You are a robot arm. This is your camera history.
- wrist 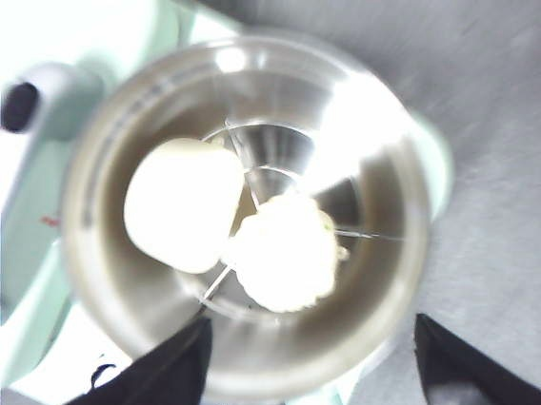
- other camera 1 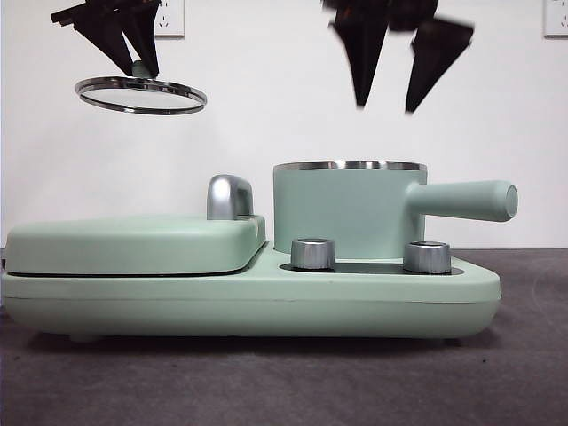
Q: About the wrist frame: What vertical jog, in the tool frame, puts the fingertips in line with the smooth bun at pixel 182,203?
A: Up: 1.4 cm
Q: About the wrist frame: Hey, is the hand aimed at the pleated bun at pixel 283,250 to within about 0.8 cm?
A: No
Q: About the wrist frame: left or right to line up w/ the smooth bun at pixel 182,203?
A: Left
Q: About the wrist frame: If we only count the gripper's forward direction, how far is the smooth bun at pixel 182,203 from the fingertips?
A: 7.4 cm
